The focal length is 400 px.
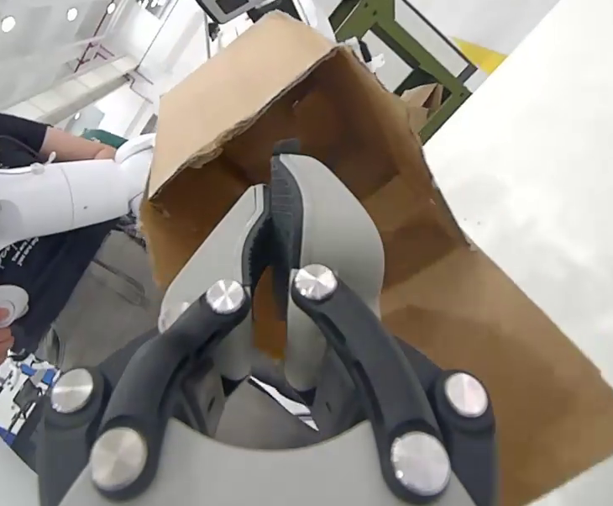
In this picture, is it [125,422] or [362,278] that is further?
[362,278]

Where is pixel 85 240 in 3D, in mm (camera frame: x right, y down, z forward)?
(-376, -18, 658)

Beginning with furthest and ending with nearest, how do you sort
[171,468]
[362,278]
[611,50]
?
[611,50] → [362,278] → [171,468]

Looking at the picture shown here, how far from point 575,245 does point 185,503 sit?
38.4cm

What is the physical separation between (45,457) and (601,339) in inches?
13.82

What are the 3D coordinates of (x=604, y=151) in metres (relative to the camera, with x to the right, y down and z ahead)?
(0.274, -0.091, 0.359)

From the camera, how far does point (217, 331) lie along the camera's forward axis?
0.263 ft

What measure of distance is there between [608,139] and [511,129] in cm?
12.6

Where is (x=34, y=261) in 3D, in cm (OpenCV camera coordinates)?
(-41.9, 1.6, 59.5)

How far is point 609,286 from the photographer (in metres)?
0.313

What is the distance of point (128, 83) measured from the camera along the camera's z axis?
4981 millimetres

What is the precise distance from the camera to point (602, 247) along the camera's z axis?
12.95 inches

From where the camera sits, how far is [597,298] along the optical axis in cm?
31.7

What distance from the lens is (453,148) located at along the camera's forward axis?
557mm

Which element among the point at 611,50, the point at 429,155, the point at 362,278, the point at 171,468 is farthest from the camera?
the point at 429,155

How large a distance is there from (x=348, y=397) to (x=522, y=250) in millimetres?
374

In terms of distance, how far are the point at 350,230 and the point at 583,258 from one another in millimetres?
323

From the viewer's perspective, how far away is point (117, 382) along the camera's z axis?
3.05 inches

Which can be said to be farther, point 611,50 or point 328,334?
point 611,50

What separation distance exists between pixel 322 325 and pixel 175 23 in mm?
5911

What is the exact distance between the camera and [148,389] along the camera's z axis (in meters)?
0.070

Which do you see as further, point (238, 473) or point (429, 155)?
point (429, 155)

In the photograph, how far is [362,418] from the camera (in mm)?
74
